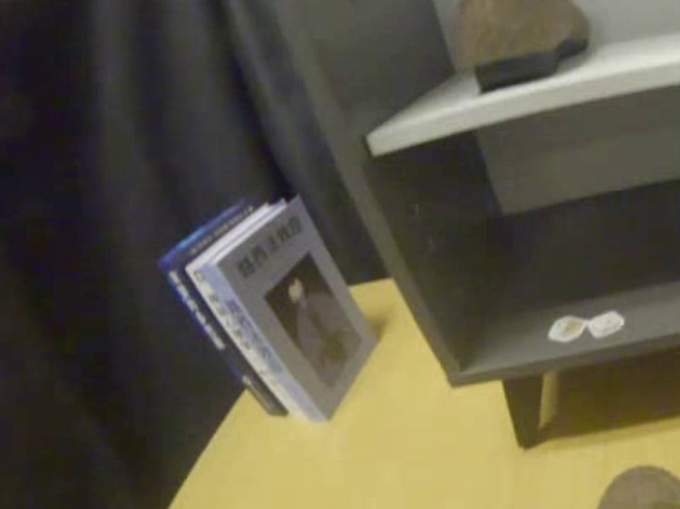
Q: I'd like the distance from the camera to pixel (240,260). (Unit: centimetres) Digits only.
A: 62.2
Q: how far between pixel (287,241) and pixel (532,21)
(Unit: centimetres) Digits only.
A: 45.2
Q: What's the z-distance of pixel (287,241) from the camera? (Unit: centimetres) Digits only.
A: 69.6
Q: i need the depth for pixel (650,492)
(Unit: centimetres) Digits only.
A: 28.8
Q: Which one's further back, pixel (463,417) or pixel (611,386)?
A: pixel (463,417)
Q: What's the distance between pixel (611,386) and pixel (463,417)? (Unit: centimetres) Digits only.
A: 16.4
